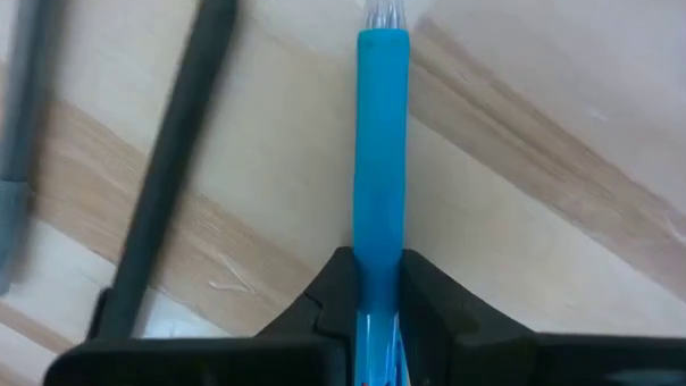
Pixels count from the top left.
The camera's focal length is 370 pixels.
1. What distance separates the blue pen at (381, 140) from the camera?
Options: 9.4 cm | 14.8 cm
9.4 cm
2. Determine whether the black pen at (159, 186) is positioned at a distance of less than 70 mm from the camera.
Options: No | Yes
No
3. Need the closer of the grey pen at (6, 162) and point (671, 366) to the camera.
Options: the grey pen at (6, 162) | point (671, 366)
point (671, 366)
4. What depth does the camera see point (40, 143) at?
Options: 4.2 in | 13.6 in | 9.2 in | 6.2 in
4.2 in
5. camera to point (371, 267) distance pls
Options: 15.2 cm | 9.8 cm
9.8 cm
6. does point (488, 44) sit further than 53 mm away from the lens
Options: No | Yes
Yes
